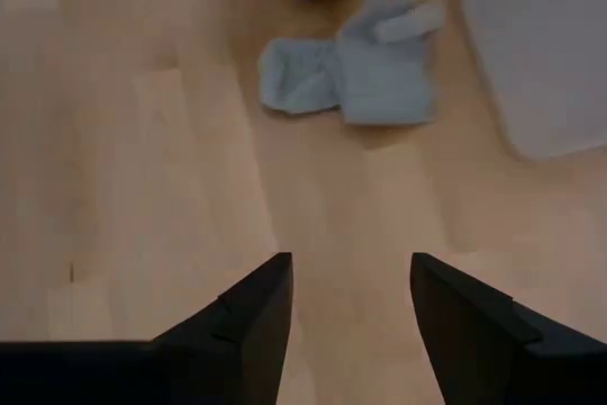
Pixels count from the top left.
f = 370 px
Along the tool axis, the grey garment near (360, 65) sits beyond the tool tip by 210 mm.
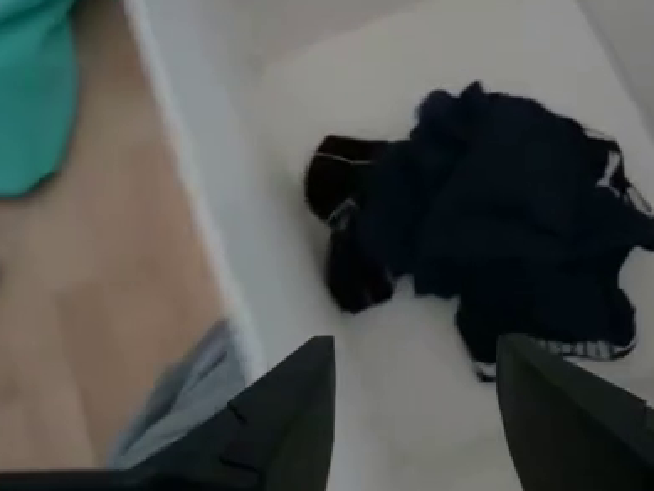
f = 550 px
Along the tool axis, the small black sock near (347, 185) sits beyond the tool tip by 289 mm.
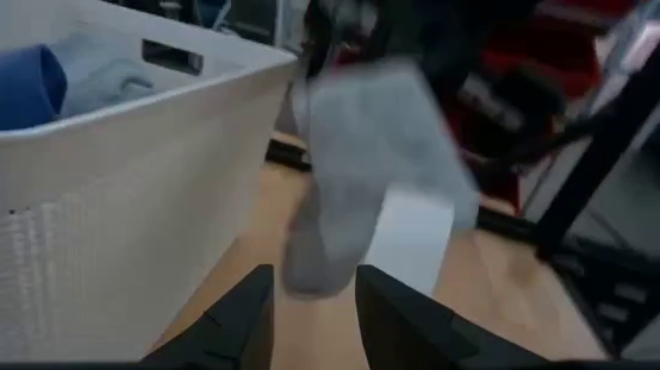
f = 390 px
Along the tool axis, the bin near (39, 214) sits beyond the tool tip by 24 mm.
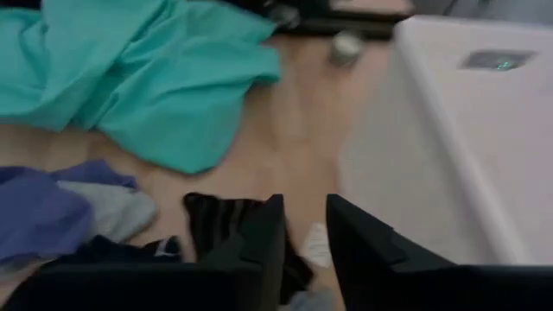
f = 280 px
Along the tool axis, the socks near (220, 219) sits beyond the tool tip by 197 mm.
